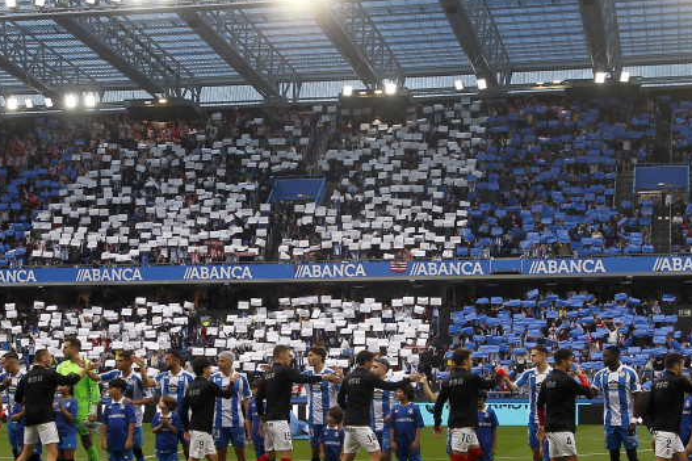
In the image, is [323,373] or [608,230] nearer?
[323,373]

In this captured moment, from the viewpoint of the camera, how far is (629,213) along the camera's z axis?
140 ft

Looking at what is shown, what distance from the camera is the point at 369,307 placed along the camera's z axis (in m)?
42.5

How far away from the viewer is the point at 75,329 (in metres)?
43.4

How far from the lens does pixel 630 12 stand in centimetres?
3966

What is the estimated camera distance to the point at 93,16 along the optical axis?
36.7m

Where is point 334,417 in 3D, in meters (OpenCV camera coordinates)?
(-0.17, 2.68, 16.67)

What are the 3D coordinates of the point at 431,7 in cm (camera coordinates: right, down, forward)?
(280, -732, 3818)

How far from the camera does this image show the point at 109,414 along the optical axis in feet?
56.2

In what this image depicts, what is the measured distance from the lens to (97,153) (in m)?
49.7

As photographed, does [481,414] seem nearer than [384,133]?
Yes

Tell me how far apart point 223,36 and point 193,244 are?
336 inches

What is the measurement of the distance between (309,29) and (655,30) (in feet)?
40.9

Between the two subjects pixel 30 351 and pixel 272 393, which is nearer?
pixel 272 393

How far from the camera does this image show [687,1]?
38191mm

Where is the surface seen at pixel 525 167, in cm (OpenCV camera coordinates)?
(699, -245, 4529)

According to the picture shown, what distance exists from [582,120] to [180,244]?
16626 mm

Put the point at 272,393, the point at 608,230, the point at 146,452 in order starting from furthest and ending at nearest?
the point at 608,230, the point at 146,452, the point at 272,393

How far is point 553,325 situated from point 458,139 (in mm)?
10128

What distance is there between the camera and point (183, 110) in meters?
48.6

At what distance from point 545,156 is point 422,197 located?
5103 mm

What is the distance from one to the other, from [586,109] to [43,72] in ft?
70.5

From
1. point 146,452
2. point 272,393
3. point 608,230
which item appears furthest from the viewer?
point 608,230
